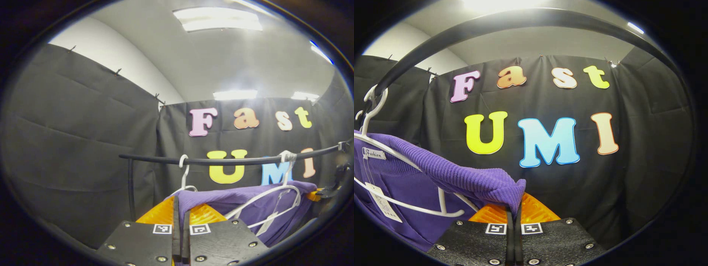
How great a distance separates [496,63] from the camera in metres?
0.916

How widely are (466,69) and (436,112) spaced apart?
553 millimetres

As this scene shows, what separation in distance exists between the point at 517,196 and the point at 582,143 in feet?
2.183

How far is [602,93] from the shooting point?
29.68 inches

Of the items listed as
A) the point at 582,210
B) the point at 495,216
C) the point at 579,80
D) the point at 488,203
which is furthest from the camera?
the point at 579,80

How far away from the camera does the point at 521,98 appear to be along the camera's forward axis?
0.804 meters

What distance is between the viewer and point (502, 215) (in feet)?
0.250

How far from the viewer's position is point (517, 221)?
0.225 ft

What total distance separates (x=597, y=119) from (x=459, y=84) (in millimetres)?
1154

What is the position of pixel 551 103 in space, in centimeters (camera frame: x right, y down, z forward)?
(13.4, -21.9, 76.8)

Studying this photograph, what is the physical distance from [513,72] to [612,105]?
0.820 metres

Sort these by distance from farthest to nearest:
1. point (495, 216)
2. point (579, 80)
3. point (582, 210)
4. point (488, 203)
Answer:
point (579, 80) → point (582, 210) → point (488, 203) → point (495, 216)

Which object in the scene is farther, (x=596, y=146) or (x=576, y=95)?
(x=576, y=95)

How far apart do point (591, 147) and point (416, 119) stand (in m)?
1.394

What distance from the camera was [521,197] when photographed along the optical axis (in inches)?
4.07

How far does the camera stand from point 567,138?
69.4cm

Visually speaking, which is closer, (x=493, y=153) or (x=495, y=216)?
(x=495, y=216)

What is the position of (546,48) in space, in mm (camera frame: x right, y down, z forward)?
(420, -2078, 2023)

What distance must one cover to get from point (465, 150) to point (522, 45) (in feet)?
8.210

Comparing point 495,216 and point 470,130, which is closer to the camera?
point 495,216

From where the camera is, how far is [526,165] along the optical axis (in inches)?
25.97

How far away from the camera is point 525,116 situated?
2.502 ft

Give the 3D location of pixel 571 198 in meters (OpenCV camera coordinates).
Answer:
(0.264, 0.445, 0.610)
